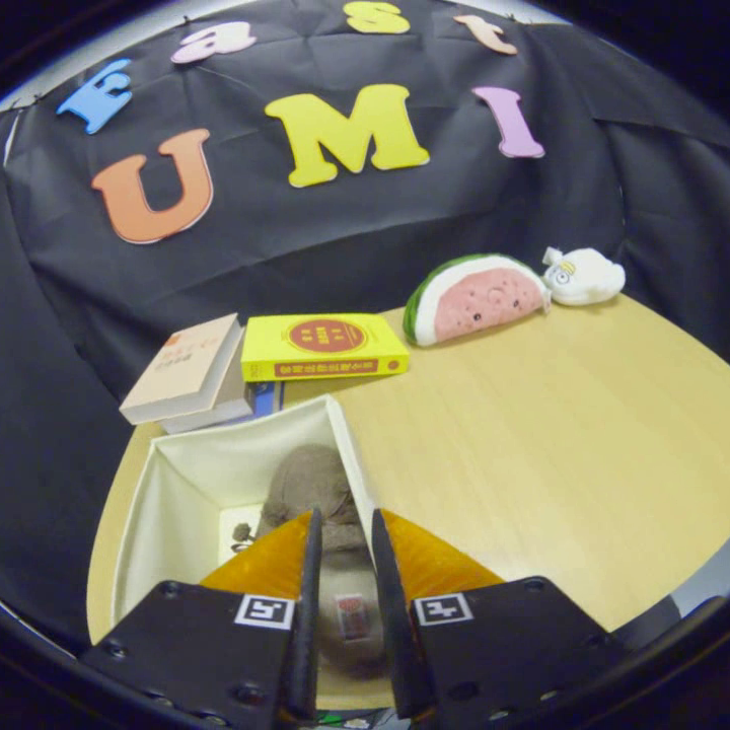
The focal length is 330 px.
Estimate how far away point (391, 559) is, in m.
0.092
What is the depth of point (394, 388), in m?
0.510
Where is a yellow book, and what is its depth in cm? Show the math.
Location: (302, 346)
Opposite edges: (243, 349), (401, 341)
Span in pixels = sqrt((401 - 243)**2 + (349 - 341)**2) = 158 px
Physical span ~ 26.7 cm
Distance = focal length * physical span / span in pixels = 330 * 26.7 / 158 = 55.8 cm
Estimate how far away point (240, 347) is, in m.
0.589
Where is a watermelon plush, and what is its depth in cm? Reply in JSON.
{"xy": [483, 290], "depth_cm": 54.3}
